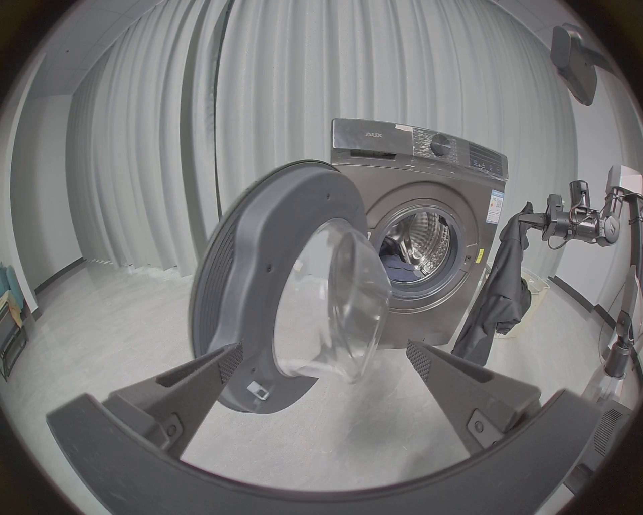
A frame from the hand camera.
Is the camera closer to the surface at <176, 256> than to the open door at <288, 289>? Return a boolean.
false

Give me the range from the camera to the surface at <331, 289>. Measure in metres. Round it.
Maybe 0.21 metres.

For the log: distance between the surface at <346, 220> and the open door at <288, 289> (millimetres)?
I'd say 171 millimetres.

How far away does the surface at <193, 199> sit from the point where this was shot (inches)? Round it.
I'd estimate 38 inches.

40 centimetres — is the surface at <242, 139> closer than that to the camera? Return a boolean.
false

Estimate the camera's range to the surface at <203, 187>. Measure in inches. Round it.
It's roughly 38 inches from the lens.

